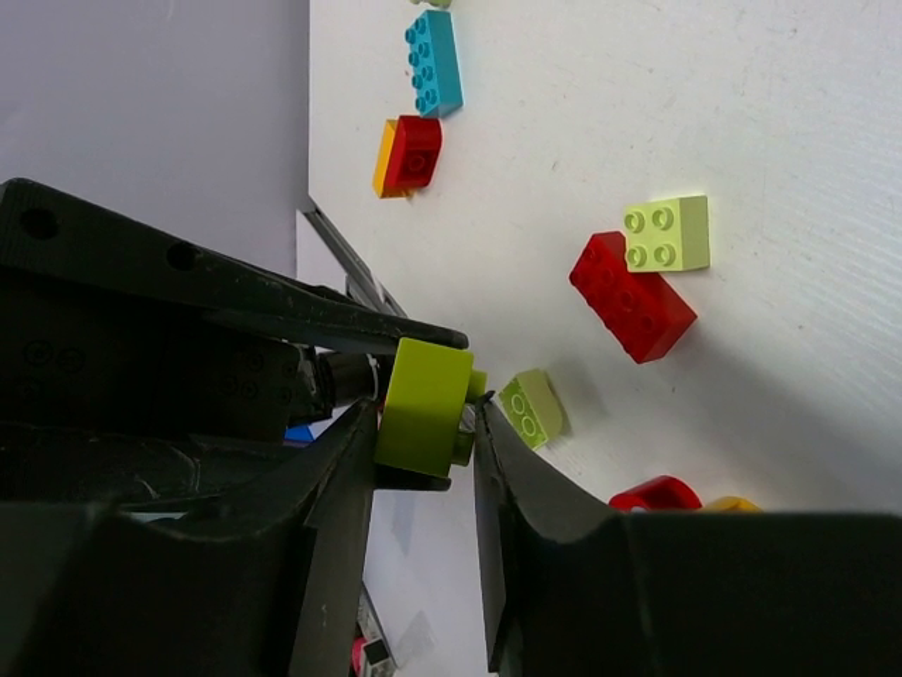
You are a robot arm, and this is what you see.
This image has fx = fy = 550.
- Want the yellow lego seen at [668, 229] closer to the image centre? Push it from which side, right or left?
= right
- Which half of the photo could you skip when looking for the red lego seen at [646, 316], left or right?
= left
